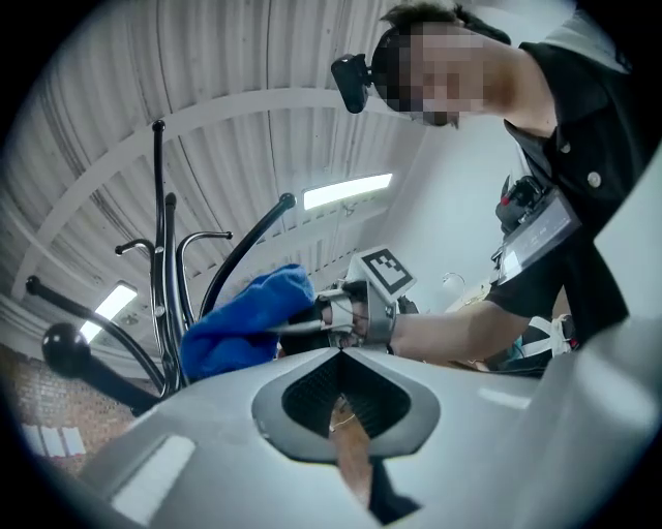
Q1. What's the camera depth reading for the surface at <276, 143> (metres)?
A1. 1.22

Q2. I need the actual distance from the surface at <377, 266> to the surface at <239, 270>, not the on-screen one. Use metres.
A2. 2.22

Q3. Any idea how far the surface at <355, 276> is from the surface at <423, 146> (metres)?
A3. 2.79

